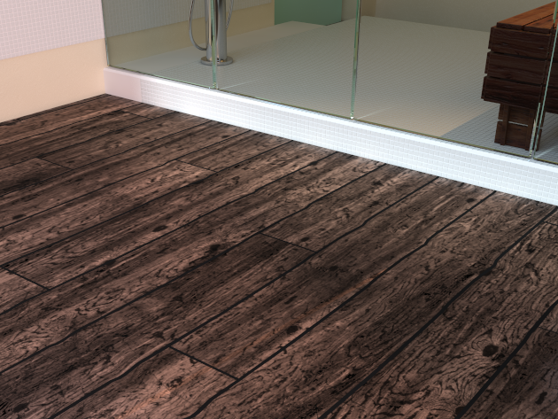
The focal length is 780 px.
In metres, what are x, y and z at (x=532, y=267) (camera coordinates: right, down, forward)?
(0.70, 0.16, 2.17)

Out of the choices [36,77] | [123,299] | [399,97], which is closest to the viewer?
[123,299]

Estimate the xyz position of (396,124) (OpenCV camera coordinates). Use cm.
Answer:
(42, -31, 284)

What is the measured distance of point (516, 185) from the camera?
261 cm

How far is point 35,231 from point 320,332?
982 mm

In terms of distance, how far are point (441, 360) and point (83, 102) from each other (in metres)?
2.36

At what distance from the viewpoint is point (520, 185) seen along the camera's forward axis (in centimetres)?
260

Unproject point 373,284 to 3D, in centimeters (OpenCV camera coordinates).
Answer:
(25, 20, 208)

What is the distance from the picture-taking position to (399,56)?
8.95ft

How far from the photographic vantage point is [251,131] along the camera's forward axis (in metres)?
3.22

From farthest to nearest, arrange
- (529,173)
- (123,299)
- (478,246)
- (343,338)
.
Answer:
(529,173), (478,246), (123,299), (343,338)

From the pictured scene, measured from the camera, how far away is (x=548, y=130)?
2500mm

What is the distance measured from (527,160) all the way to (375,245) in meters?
0.66

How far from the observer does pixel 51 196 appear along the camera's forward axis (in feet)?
8.50

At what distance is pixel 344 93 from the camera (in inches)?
115

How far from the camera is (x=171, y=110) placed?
3481mm

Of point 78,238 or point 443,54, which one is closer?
point 78,238

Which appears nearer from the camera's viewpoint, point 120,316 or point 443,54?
point 120,316

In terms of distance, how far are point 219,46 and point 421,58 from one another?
92 centimetres

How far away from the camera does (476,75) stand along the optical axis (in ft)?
8.46

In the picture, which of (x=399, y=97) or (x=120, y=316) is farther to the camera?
(x=399, y=97)

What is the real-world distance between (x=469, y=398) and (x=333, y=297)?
478 mm

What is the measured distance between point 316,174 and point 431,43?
1.95 feet
